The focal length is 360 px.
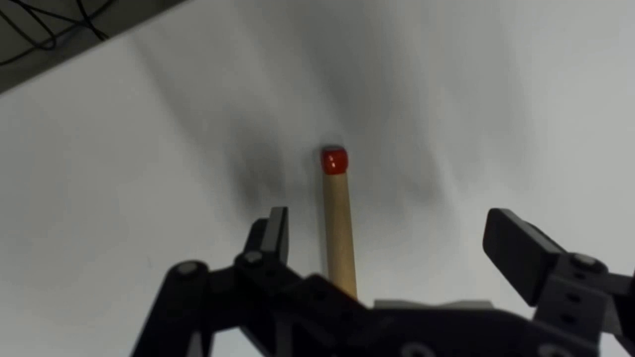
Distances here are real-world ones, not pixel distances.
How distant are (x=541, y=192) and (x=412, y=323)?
0.14m

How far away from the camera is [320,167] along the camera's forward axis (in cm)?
18.0

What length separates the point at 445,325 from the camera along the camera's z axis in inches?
3.60

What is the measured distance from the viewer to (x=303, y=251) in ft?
0.63

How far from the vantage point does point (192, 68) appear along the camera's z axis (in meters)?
0.16

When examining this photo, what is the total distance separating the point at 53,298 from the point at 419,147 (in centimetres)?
20.1

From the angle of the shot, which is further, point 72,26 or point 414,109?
point 72,26

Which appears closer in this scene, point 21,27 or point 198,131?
point 198,131

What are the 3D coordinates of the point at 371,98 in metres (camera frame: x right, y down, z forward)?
(0.026, -0.038, 0.173)

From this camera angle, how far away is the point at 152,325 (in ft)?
0.28

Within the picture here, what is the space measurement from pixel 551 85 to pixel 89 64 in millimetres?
215

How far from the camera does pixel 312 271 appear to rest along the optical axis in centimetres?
19.4

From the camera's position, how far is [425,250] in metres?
0.20

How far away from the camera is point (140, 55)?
0.527 feet

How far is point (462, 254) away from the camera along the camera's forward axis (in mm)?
199

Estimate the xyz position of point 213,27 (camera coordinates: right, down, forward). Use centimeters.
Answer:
(-4.6, -6.7, 16.0)

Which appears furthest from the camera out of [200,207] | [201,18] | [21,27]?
[21,27]

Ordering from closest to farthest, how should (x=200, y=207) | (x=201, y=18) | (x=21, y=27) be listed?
(x=201, y=18)
(x=200, y=207)
(x=21, y=27)

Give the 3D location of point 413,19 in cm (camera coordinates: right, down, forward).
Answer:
(4.4, -7.3, 16.6)

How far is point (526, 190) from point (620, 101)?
6.2 centimetres

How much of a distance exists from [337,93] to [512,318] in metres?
0.12

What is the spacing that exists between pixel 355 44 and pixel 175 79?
83mm
